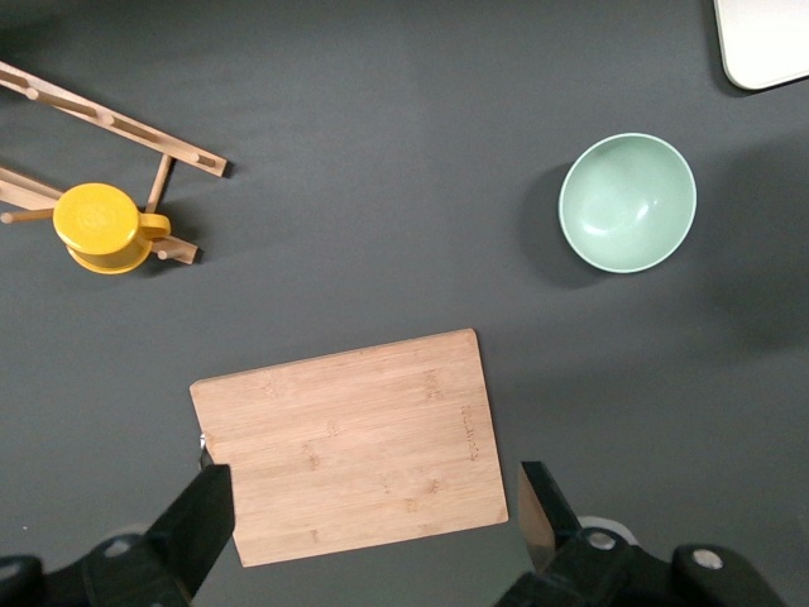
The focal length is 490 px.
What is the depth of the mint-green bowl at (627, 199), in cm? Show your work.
Actual size ≈ 13.4 cm
Edge pixels: (581, 155), (675, 249)
Size in the image = √((675 − 581)² + (249 − 155)²) = 133 px
Distance = focal length × actual size / size in the image = 490 × 13.4 / 133 = 49.4 cm
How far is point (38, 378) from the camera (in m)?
0.57
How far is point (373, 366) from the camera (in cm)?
54.9
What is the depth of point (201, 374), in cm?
56.6
